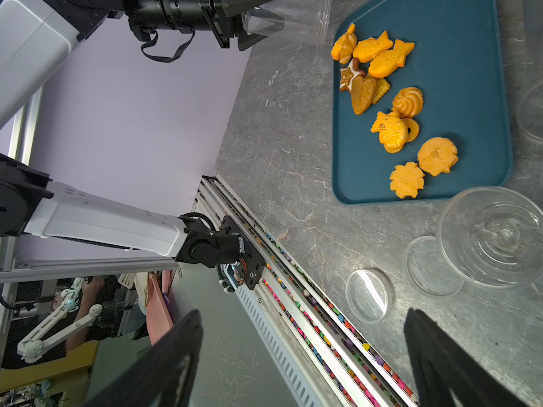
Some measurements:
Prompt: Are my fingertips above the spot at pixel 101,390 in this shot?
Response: Yep.

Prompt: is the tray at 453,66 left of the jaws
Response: Nope.

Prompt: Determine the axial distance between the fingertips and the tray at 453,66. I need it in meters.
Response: 0.262 m.

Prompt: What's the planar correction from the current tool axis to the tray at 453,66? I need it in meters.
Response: 0.182 m to the right, then 0.088 m up.

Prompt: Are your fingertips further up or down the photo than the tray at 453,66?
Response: Down.

